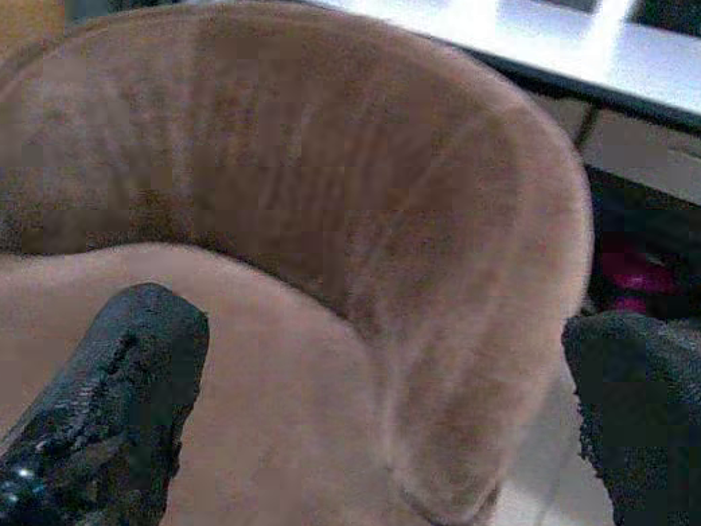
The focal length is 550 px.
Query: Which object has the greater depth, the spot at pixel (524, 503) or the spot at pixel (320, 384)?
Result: spot at pixel (524, 503)
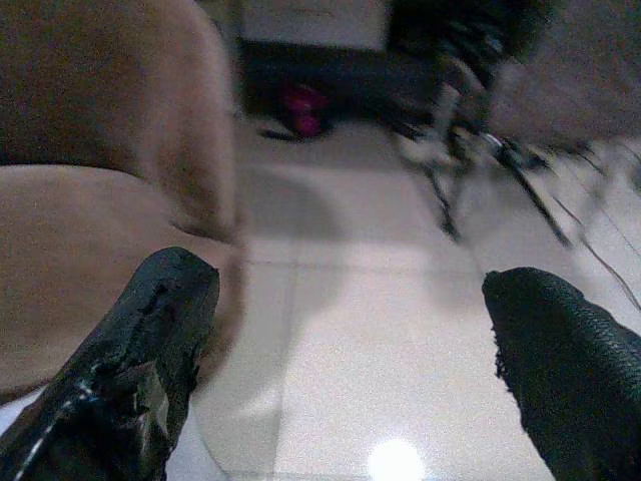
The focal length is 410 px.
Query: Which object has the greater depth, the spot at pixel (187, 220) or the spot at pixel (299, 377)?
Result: spot at pixel (299, 377)
